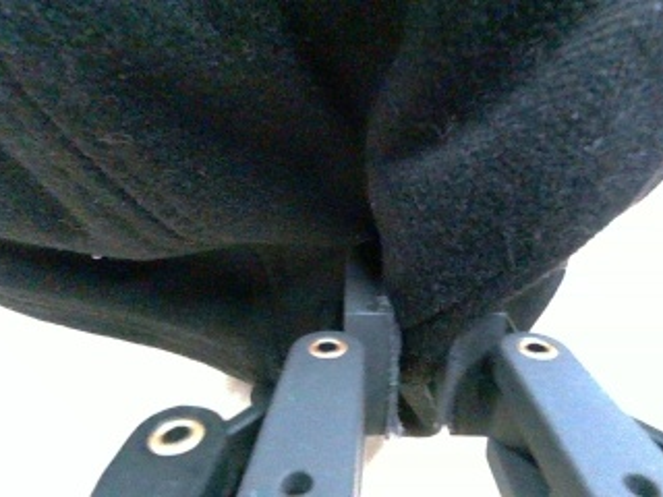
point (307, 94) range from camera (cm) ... 7.7
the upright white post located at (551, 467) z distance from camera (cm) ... Not in this picture.
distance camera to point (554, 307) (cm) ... 30.7
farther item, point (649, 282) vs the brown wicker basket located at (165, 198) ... Not in view.
